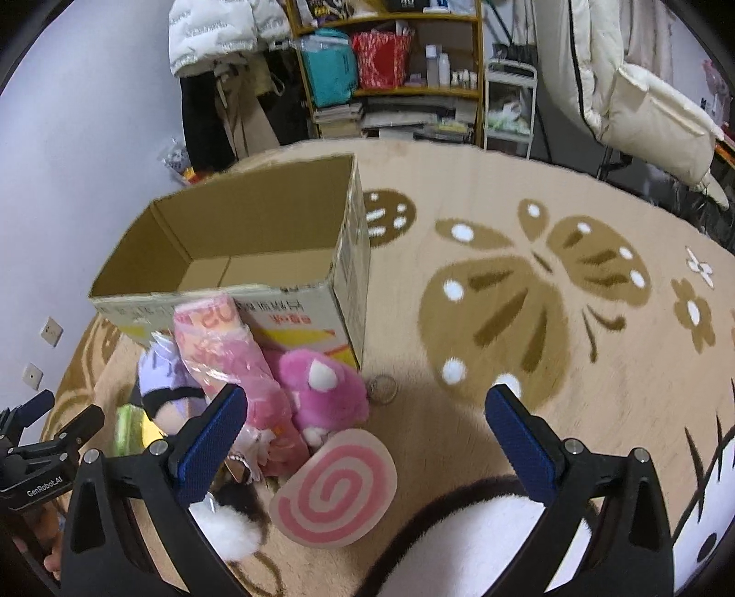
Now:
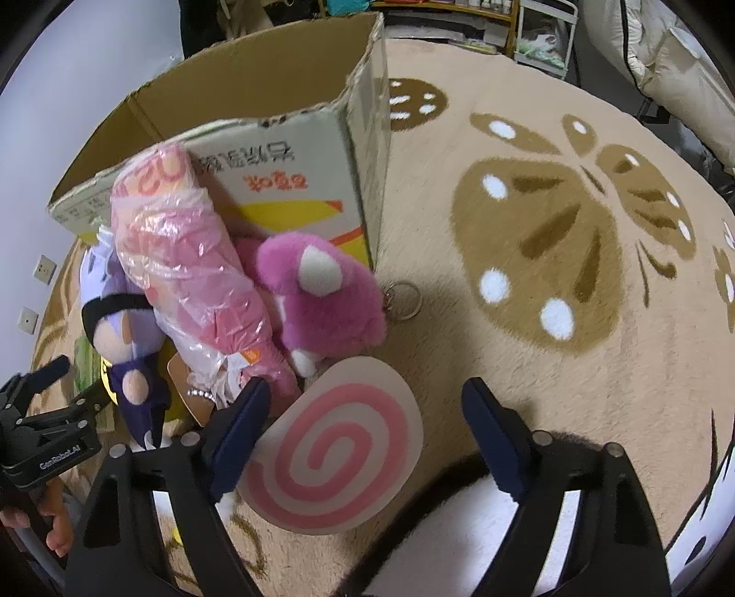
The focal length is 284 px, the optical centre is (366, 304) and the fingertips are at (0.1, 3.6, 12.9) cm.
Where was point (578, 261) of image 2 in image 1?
[525, 339]
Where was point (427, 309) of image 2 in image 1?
[401, 394]
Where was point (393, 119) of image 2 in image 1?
[372, 235]
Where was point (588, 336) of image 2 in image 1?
[537, 397]
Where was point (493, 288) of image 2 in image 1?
[452, 372]
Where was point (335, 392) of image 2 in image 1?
[337, 450]
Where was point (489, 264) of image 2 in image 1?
[449, 355]
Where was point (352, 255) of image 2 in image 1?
[343, 361]
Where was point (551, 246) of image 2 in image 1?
[499, 332]
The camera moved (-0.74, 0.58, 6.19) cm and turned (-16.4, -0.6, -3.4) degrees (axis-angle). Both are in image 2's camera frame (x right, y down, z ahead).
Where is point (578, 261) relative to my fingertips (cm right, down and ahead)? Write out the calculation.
Match in image 1: (525, 339)
Lens distortion: too large to triangulate
Depth by eye ≈ 15.6 cm
Right of the camera ≈ 14.8 cm
Down from the camera ≈ -3.0 cm
Offset = (right, down, depth) - fingertips = (14.8, -3.0, 15.6) - (0.1, 3.6, 12.9) = (14.7, -6.6, 2.7) cm
If I closed now, would that point be between the fingertips? no
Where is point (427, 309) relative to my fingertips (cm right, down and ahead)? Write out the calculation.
Match in image 1: (401, 394)
Lens distortion: small
Corrected for the turn = (401, 394) rotated by (16.4, 0.6, 3.4) degrees = (400, 312)
Parallax in x = 400 - 427 = -27 px
Pixels from centre = 400 - 366 = 34 px
Depth = (focal length * move right - pixels from centre * move ahead) / parallax = (284 * (-0.74) - 34 * 6.19) / (-27) = (-210.16 - 210.46) / (-27) = -420.62 / (-27) = 15.6 cm
Right of the camera = (x - centre x) * depth / focal length = (427 - 366) * 15.6 / 284 = 3.4 cm
Down from the camera = (y - centre y) * depth / focal length = (309 - 304) * 15.6 / 284 = 0.3 cm
Offset = (right, down, depth) - fingertips = (3.4, 0.3, 15.6) - (0.1, 3.6, 12.9) = (3.3, -3.3, 2.7) cm
If I closed now, would that point be between the fingertips? no
